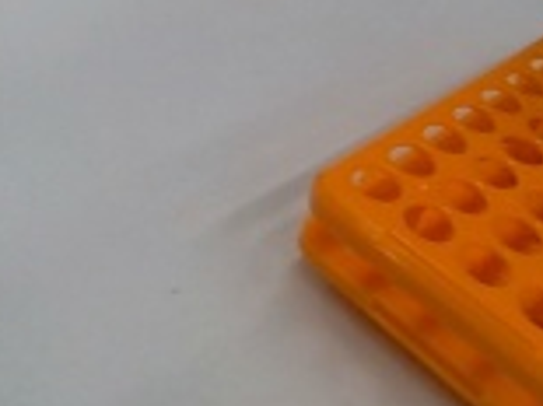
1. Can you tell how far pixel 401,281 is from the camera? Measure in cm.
25.4
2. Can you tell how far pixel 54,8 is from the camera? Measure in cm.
39.1
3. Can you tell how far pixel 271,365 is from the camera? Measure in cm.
26.7
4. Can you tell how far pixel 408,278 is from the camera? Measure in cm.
25.1
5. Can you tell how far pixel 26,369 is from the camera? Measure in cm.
24.4
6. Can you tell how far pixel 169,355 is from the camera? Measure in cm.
26.0
